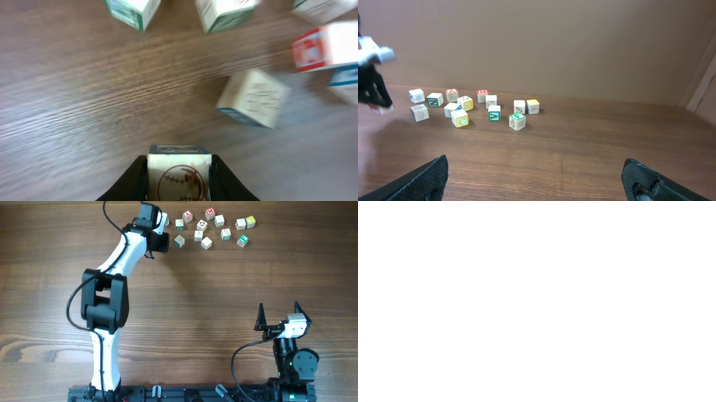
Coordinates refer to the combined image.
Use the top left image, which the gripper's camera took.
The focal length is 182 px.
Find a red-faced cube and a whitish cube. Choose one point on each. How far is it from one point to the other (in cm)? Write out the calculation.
Red-faced cube: at (323, 47), depth ~ 12.9 cm
Whitish cube: at (179, 180), depth ~ 7.9 cm
Gap in the image plane ~ 12.7 cm
Depth gap = 12.9 - 7.9 = 5.0 cm
Distance = sqrt(gap in the image plane**2 + depth gap**2) = sqrt(12.7**2 + 5.0**2) = 13.6 cm
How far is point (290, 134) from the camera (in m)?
0.152
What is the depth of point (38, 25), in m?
0.130
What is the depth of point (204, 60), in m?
0.145
